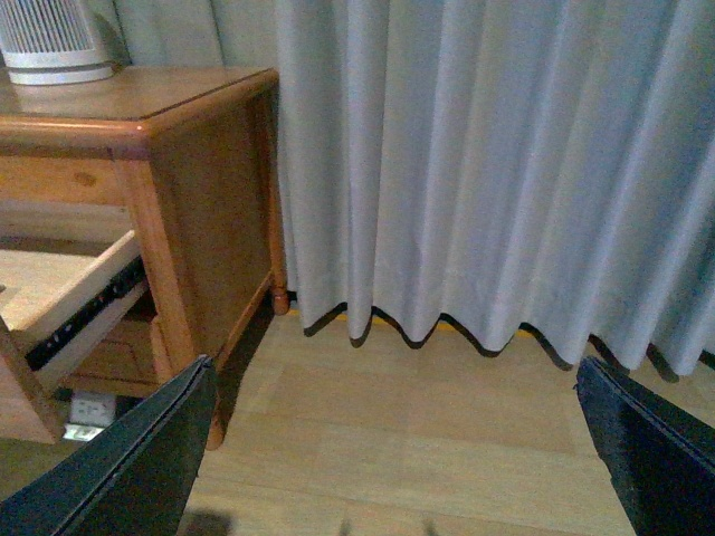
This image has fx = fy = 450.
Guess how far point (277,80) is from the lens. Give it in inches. 27.7 inches
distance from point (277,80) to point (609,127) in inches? 20.2 inches
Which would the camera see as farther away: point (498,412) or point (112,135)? point (498,412)
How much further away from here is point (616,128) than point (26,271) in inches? 5.2 inches
